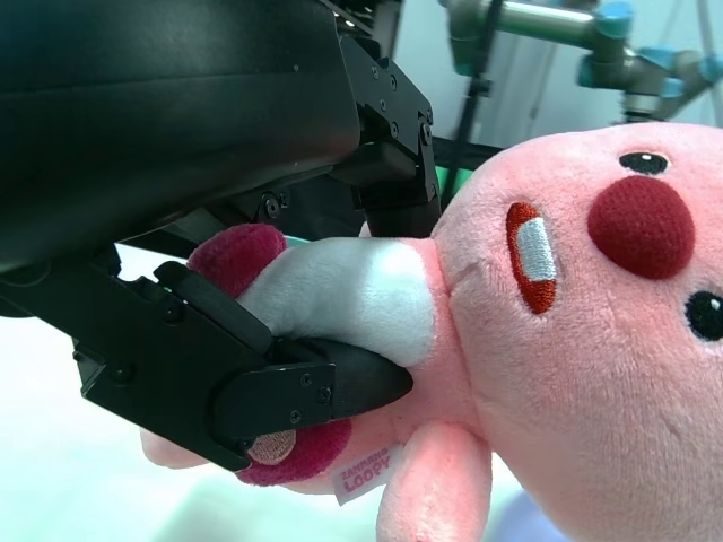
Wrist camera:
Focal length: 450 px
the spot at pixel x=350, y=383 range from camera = 103 mm
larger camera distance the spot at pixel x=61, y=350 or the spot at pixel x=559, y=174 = the spot at pixel x=61, y=350
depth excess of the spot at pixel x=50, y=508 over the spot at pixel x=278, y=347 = 128 mm
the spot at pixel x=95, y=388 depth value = 76 mm
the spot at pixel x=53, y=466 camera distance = 252 mm
